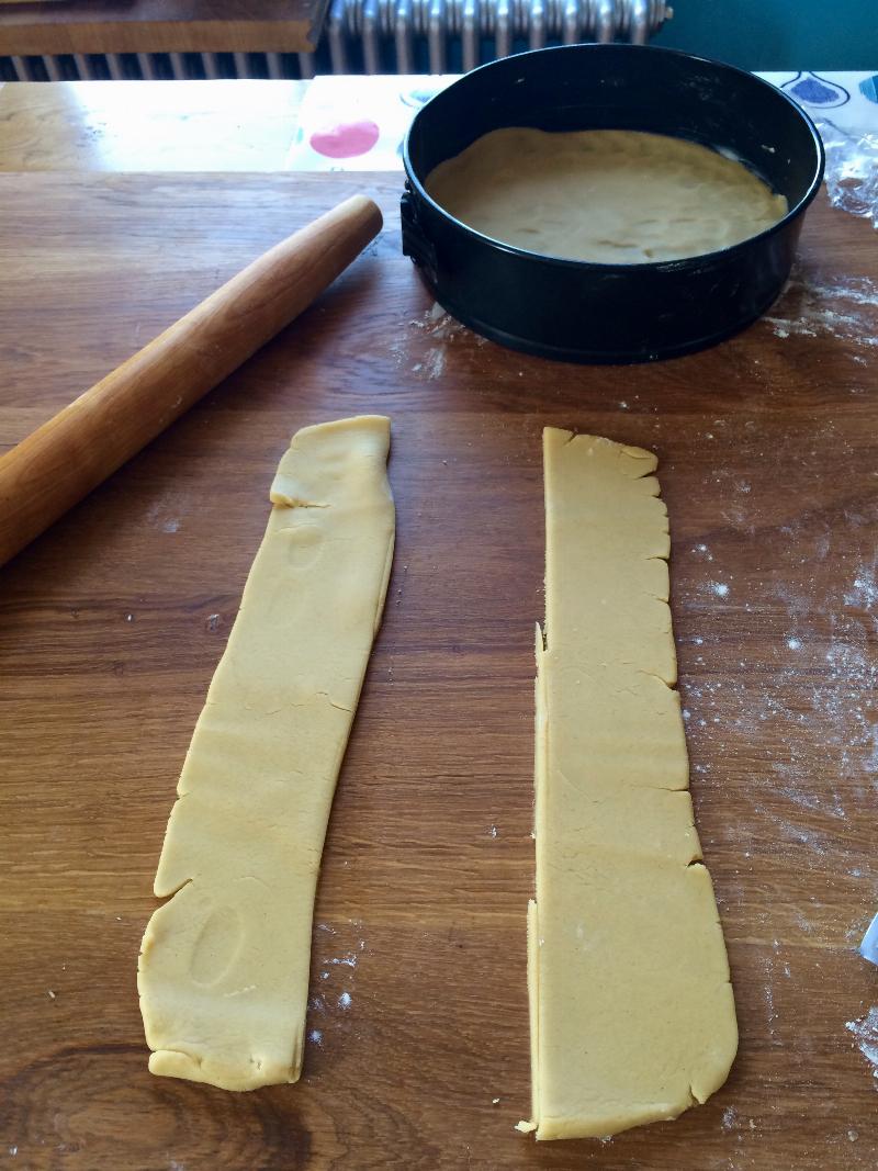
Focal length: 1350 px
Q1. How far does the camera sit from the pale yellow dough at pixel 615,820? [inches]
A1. 25

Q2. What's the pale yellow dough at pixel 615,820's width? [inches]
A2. 3

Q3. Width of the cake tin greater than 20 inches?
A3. no

